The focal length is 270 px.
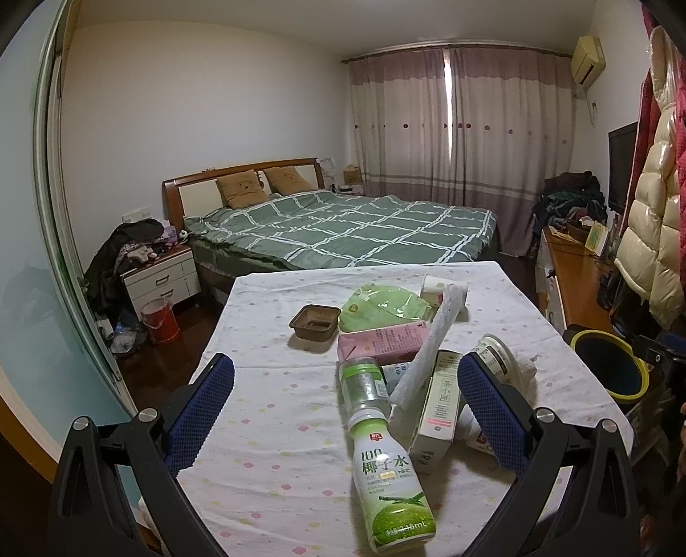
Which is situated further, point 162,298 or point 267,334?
point 162,298

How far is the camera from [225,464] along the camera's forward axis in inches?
8.82

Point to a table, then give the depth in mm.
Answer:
(264, 438), 261 mm

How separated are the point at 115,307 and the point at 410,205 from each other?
2517mm

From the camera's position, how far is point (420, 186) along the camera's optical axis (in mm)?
3152

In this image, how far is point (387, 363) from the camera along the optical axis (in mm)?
339

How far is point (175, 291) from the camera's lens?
175.5 centimetres

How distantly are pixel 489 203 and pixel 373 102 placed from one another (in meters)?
1.965

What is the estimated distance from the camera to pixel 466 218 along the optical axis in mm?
1890

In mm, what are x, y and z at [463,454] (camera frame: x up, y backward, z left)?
(-186, -226, -129)

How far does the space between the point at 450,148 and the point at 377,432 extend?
3284mm

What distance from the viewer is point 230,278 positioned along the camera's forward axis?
5.347 ft

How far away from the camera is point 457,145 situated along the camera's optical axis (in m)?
2.708

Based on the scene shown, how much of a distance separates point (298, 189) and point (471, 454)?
9.245 feet

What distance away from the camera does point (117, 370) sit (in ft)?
3.936

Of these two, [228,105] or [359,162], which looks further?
[359,162]

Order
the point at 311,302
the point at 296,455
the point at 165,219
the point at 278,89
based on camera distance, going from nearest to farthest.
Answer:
the point at 296,455
the point at 311,302
the point at 165,219
the point at 278,89

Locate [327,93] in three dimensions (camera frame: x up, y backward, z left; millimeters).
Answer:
(2470, -3046, 197)
